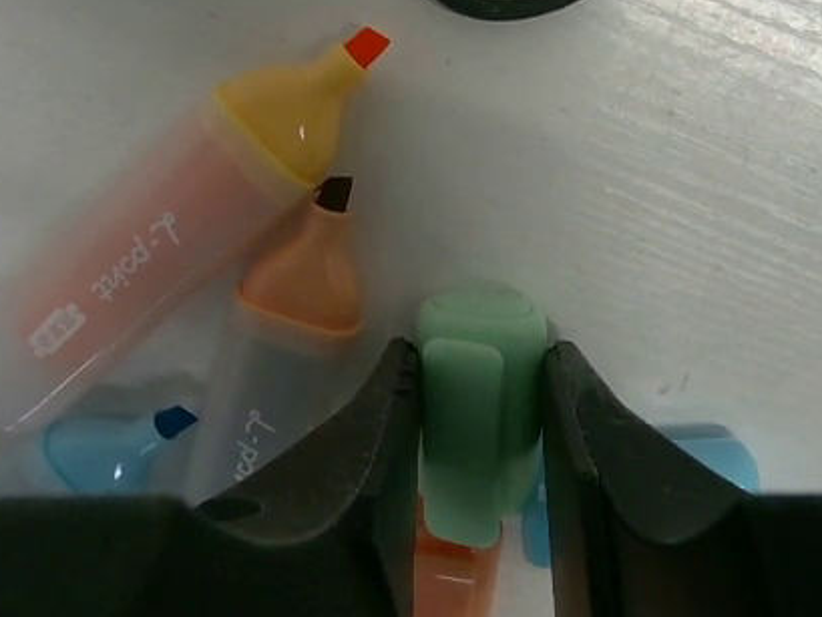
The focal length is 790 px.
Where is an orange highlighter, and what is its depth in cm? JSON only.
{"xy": [232, 169], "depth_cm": 12.9}
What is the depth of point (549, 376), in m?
0.124
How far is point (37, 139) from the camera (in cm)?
14.0
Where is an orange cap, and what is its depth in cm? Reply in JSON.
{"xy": [304, 290], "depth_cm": 13.6}
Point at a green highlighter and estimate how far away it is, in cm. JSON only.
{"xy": [481, 332], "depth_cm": 13.0}
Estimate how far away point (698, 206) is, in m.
0.142
